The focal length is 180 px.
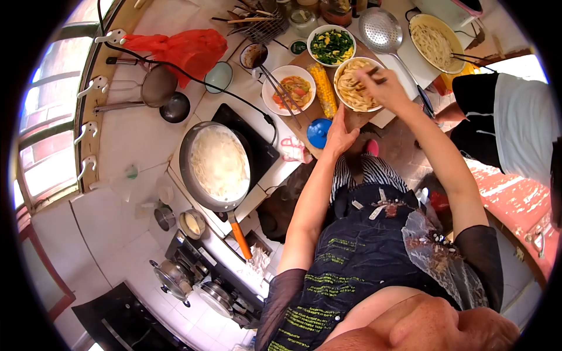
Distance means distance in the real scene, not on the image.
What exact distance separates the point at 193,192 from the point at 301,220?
0.509 metres

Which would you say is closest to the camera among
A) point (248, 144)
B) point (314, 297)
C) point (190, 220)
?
point (314, 297)

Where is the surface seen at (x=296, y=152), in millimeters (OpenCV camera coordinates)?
(16, -94, 549)

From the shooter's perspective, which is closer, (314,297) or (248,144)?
(314,297)

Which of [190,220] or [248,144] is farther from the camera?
[190,220]

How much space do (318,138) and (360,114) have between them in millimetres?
154

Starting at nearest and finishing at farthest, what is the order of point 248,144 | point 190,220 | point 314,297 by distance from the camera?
point 314,297 < point 248,144 < point 190,220

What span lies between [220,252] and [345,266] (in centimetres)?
84.7

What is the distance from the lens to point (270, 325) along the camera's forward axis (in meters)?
0.182

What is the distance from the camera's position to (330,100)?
0.466 m

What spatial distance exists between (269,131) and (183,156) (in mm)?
365

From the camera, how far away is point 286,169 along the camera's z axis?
632 millimetres

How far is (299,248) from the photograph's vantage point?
31.8 cm

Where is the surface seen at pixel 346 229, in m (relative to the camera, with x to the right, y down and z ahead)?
(0.093, 0.078, 0.284)

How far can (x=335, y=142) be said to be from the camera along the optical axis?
0.426 metres

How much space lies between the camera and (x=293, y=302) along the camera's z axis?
0.675ft

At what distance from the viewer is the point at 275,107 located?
19.96 inches

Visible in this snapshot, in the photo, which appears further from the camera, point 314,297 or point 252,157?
point 252,157

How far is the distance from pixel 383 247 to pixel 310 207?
7.14 inches

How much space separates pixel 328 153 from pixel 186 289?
987 millimetres

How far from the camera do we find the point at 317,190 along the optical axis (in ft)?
1.282

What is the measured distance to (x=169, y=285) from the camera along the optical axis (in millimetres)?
698

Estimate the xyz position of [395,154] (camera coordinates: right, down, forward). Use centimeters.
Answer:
(78.2, -21.3, 117.8)
